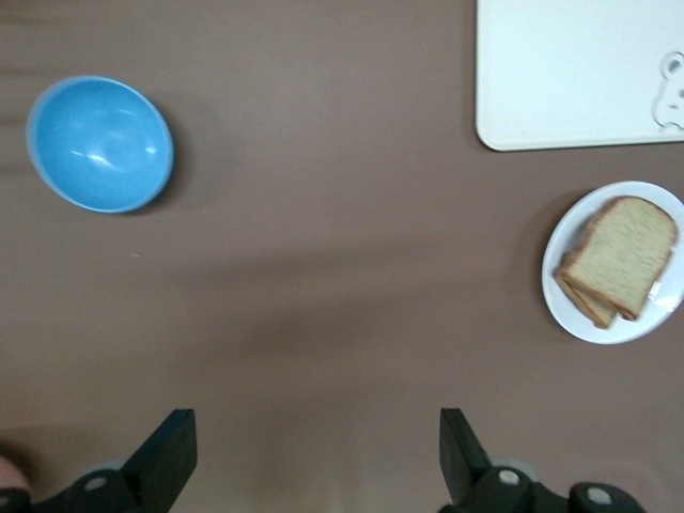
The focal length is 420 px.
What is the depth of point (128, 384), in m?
0.527
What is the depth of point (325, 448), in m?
0.581
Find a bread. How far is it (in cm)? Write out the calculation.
Position in the image: (623, 253)
Endpoints: (584, 312), (657, 206)
Size in the image = √((657 - 584)² + (312 - 206)²) = 129 px
True size ≈ 16.1 cm
Depth = focal length · true size / size in the image = 420 · 16.1 / 129 = 52.4 cm
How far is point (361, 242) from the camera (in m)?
0.527
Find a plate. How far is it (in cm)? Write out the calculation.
Position in the image: (664, 301)
Endpoints: (612, 184), (612, 343)
Size in the image = 343 - 184 = 159 px
True size ≈ 22.4 cm
Depth = focal length · true size / size in the image = 420 · 22.4 / 159 = 59.2 cm
